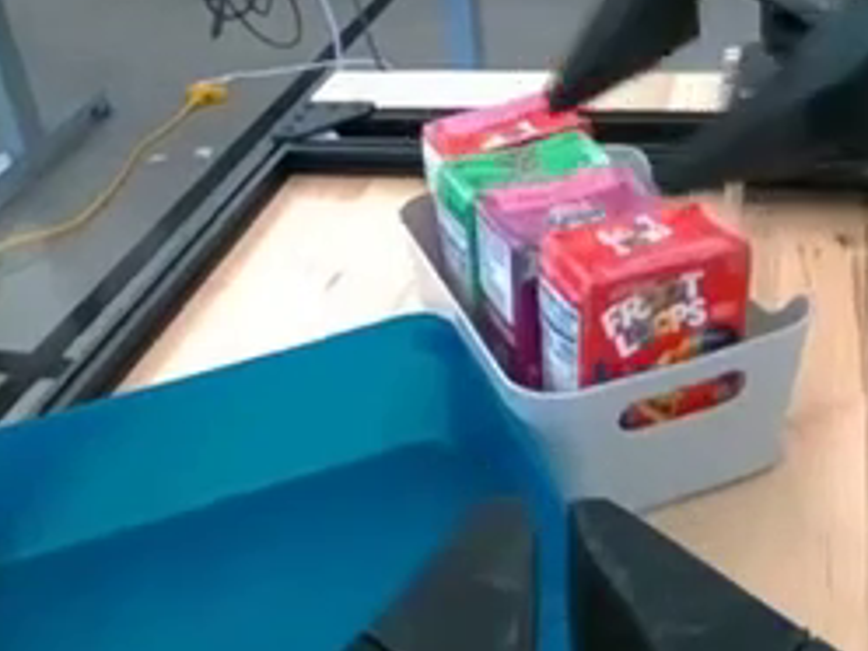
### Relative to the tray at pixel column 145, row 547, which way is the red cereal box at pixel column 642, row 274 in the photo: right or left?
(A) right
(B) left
(A)

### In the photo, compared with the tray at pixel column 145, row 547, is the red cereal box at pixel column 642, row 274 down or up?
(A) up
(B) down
(A)

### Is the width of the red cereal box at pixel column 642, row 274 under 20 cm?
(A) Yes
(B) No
(A)

